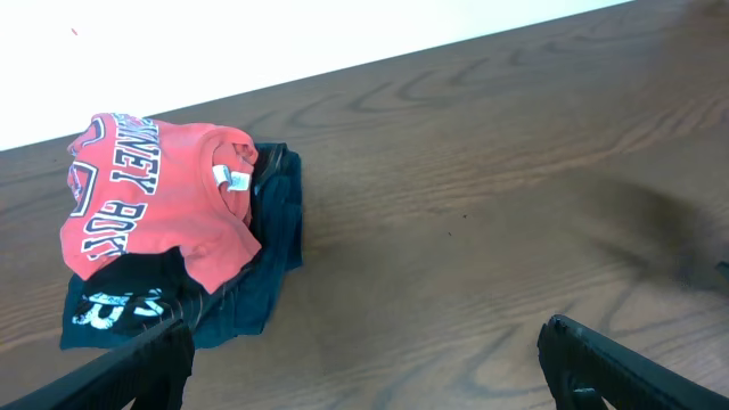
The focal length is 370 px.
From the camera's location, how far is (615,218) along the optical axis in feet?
1.777

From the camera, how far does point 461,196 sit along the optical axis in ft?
1.851

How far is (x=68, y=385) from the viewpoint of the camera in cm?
6.1

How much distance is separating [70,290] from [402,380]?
1.353 ft

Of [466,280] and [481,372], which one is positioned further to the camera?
[466,280]

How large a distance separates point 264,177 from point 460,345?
0.332 metres

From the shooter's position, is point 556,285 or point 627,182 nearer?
point 556,285

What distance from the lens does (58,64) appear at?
54.6cm

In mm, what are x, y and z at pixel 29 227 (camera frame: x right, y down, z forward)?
(-508, 33, 549)

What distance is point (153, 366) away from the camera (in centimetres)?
7.8

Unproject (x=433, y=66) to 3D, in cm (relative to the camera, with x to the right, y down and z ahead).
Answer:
(12.7, -26.8, 71.2)

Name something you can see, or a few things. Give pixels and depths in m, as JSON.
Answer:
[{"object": "T-shirt", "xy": [149, 188], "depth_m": 0.406}, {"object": "folded black garment", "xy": [120, 302], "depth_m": 0.412}]

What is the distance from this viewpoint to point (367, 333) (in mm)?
466

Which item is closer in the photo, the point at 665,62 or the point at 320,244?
the point at 320,244

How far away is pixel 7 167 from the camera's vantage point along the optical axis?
1.984 ft

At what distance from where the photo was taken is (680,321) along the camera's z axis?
1.526 feet

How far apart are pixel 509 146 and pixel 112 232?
564mm

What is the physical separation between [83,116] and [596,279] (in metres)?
0.845
